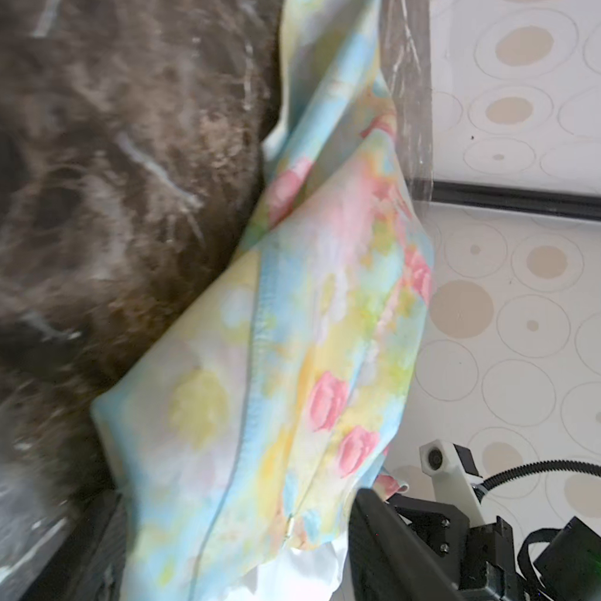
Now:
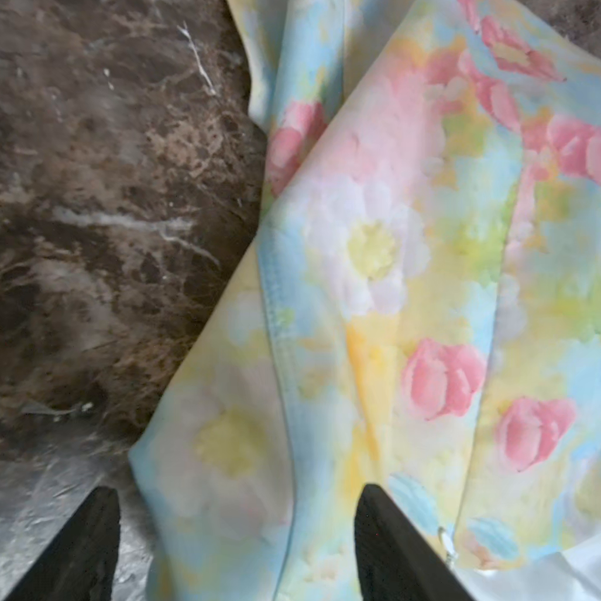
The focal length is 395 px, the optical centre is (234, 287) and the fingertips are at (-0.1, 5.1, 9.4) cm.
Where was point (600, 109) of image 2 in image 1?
[430, 258]
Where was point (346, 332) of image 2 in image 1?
[304, 352]
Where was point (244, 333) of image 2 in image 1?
[236, 321]
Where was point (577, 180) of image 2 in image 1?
[416, 295]
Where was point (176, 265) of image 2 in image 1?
[179, 234]
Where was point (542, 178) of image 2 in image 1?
[404, 286]
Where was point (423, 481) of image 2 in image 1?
[298, 476]
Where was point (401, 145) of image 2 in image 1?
[354, 226]
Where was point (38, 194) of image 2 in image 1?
[114, 110]
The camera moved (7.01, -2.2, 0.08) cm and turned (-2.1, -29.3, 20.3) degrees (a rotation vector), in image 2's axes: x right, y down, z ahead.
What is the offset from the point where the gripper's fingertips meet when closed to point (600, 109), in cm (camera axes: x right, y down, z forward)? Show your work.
Match in image 1: (430, 258)
Lens distortion: small
With the camera's turn undone = (430, 258) rotated by (2.1, 29.3, -20.3) degrees = (762, 69)
Disparity in x = 762 − 600 = 162 px
Pixels from centre = 762 − 234 = 528 px
Depth = (focal length × move right − pixels from centre × move ahead) ÷ disparity = (395 × 7.01 − 528 × 0.08) ÷ 162 = (2768.95 − 42.24) ÷ 162 = 2726.71 ÷ 162 = 16.8 cm
Right of the camera ≈ 15.6 cm
Down from the camera ≈ -7.2 cm
Offset = (right, down, depth) − fingertips = (15.6, -7.2, 16.8) − (-0.1, 5.1, 9.4) = (15.7, -12.3, 7.4) cm
Between the fingers? no
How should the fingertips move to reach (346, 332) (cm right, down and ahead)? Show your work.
Match in image 1: (304, 352)
Lens distortion: small
With the camera's turn undone = (304, 352) rotated by (2.1, 29.3, -20.3) degrees = (576, 274)
Disparity in x = 576 − 346 = 230 px
Pixels from centre = 576 − 234 = 342 px
Depth = (focal length × move right − pixels from centre × move ahead) ÷ disparity = (395 × 7.01 − 342 × 0.08) ÷ 230 = (2768.95 − 27.36) ÷ 230 = 2741.59 ÷ 230 = 11.9 cm
Right of the camera = (x − centre x) × depth ÷ focal length = (346 − 234) × 11.9 ÷ 395 = 3.4 cm
Down from the camera = (y − centre y) × depth ÷ focal length = (332 − 287) × 11.9 ÷ 395 = 1.4 cm
Offset = (right, down, depth) − fingertips = (3.4, 1.4, 11.9) − (-0.1, 5.1, 9.4) = (3.5, -3.7, 2.5) cm
Between the fingers? no
